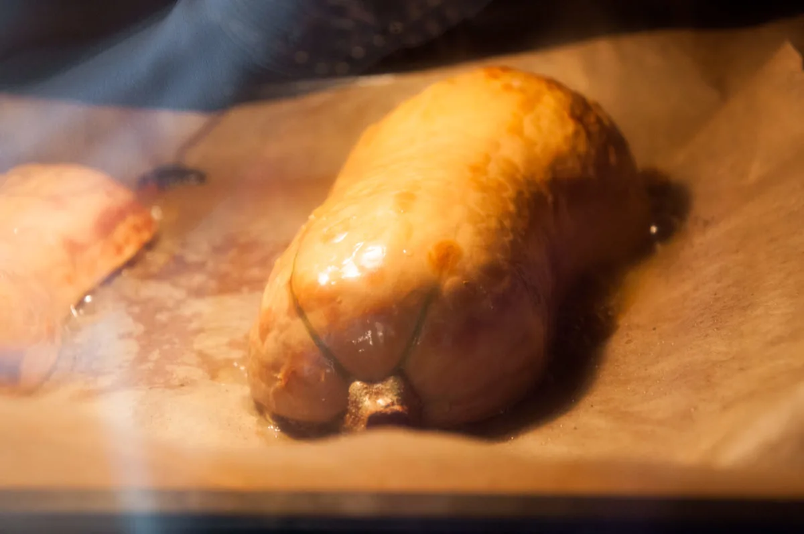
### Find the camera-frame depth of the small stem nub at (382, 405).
approx. 35.1 cm

